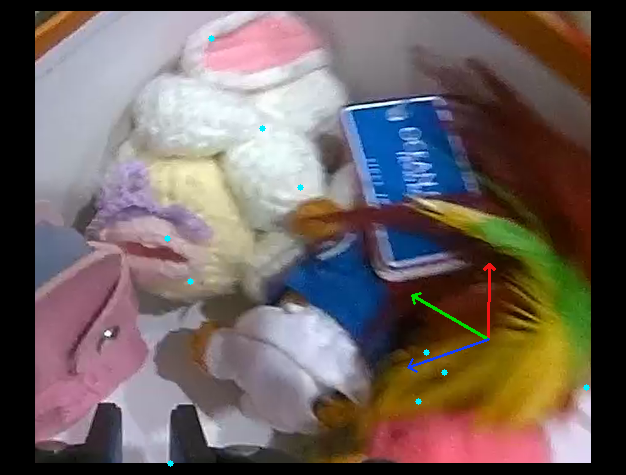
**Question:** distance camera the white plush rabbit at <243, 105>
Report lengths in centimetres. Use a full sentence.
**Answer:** From where the picture was taken, the white plush rabbit at <243, 105> is about 21 centimetres away.

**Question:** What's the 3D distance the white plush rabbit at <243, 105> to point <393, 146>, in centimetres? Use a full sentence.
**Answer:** The distance of the white plush rabbit at <243, 105> from point <393, 146> is about 5 centimetres.

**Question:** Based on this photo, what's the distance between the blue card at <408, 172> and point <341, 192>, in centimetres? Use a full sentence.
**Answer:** The distance from the blue card at <408, 172> to point <341, 192> is 2 centimetres.

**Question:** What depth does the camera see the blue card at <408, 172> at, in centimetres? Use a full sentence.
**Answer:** The camera sees the blue card at <408, 172> at a depth of 20 centimetres.

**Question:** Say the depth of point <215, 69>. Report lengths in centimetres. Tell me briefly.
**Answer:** The image puts point <215, 69> at a depth of 21 centimetres.

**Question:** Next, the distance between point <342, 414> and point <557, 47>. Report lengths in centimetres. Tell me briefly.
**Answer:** The distance from point <342, 414> to point <557, 47> is 13 centimetres.

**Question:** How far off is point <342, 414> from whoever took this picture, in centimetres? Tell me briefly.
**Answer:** Point <342, 414> has a depth from the camera of 18 centimetres.

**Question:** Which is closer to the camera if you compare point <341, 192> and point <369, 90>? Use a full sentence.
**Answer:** Between point <341, 192> and point <369, 90>, the lens is nearest to point <341, 192>.

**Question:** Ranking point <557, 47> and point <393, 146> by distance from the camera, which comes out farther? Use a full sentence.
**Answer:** Of point <557, 47> and point <393, 146>, the camera is farther from point <393, 146>.

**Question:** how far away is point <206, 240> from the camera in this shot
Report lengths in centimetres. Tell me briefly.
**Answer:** The camera is separated from point <206, 240> by 20 centimetres.

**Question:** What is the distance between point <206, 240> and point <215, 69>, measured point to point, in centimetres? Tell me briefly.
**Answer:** The distance of point <206, 240> from point <215, 69> is about 6 centimetres.

